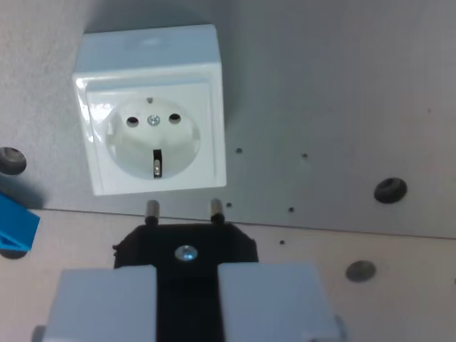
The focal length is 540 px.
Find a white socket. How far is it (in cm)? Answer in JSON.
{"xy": [147, 84], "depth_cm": 21.7}
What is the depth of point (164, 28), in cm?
24.9
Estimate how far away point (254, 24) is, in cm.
25.2
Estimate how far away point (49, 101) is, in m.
0.272
